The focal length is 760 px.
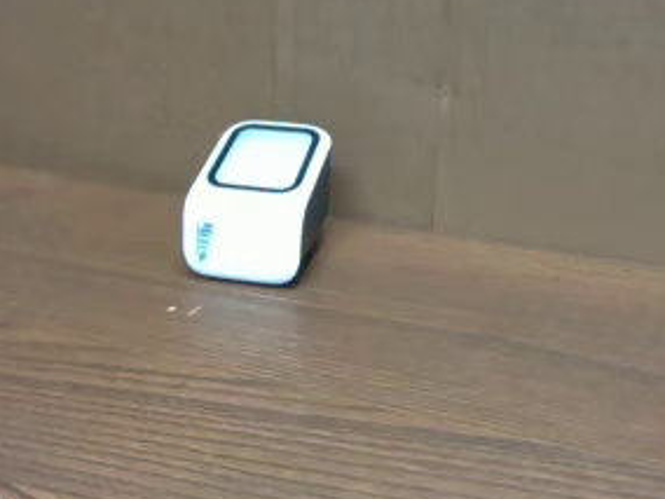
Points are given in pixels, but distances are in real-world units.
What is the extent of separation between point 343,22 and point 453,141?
0.133 m

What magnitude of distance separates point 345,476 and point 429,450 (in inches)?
1.90

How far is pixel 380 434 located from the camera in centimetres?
40.8

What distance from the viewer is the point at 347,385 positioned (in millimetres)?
450

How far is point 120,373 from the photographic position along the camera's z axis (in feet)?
1.513

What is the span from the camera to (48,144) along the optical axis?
2.606 ft

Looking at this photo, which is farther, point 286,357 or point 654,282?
point 654,282

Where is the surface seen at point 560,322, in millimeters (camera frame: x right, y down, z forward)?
(159, 51, 522)

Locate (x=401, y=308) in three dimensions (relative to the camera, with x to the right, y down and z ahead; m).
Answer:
(0.050, 0.042, 0.538)

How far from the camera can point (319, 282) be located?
571mm

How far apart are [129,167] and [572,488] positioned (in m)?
0.545

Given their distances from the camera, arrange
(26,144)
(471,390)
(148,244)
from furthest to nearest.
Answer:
1. (26,144)
2. (148,244)
3. (471,390)

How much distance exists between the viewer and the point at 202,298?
1.791 ft

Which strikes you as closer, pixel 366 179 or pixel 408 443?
pixel 408 443

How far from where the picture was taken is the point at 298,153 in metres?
0.591

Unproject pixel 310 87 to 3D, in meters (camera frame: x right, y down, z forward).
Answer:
(-0.018, -0.139, 0.657)

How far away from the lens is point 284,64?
658 millimetres

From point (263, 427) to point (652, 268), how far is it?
357 millimetres

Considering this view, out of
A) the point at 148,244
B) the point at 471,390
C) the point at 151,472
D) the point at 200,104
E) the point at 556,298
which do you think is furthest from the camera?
the point at 200,104

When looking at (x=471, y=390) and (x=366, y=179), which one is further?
(x=366, y=179)

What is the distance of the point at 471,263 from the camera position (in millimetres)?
604

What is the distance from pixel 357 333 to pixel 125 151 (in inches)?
14.55

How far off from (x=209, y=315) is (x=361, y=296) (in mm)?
109
